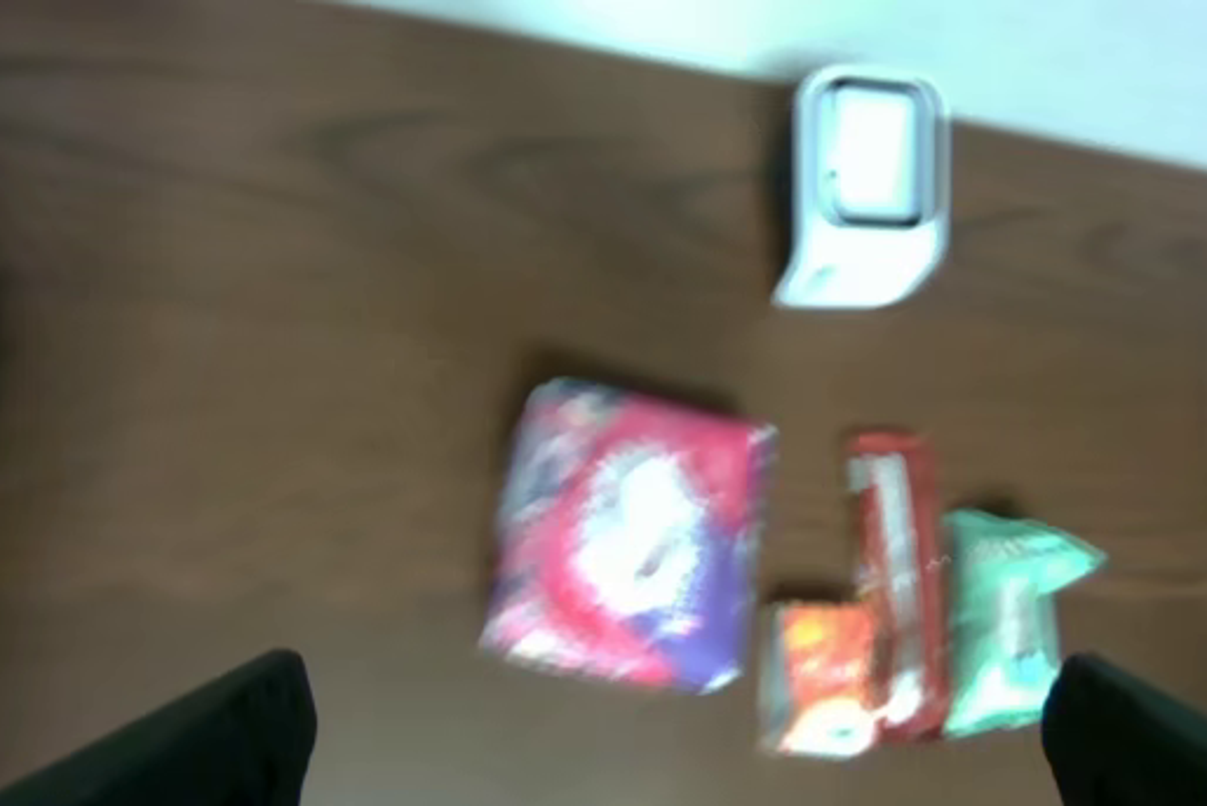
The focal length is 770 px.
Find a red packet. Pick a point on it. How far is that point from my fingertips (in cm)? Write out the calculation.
Where the fingertips would meet: pixel (669, 695), depth ~ 9.5 cm
Red packet: pixel (893, 485), depth ~ 45.1 cm
Ahead = object depth - fingertip depth = 45.1 - 9.5 = 35.6 cm
Right of the fingertips ~ 12.9 cm
Down from the fingertips ~ 0.2 cm
Total distance = sqrt(ahead**2 + right**2 + down**2) = sqrt(35.6**2 + 12.9**2 + 0.2**2) = 37.9 cm
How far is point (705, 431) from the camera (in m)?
0.389
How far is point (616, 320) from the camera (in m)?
0.453
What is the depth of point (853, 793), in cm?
41.8
